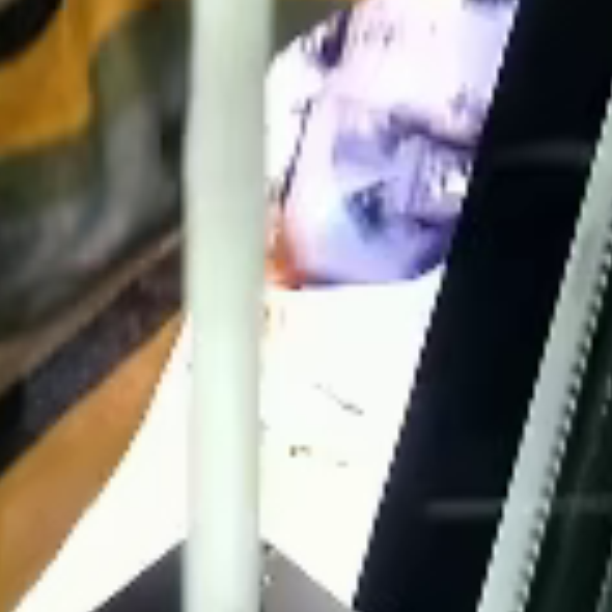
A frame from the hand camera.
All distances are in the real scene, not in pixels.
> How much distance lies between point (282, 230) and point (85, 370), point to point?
3.3 in
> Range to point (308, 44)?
13.7 in
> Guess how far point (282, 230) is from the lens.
13.2 in
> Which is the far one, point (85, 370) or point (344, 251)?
Point (344, 251)
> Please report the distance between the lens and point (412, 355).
13.3 in
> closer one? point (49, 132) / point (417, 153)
Point (49, 132)
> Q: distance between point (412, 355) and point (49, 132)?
4.7 in
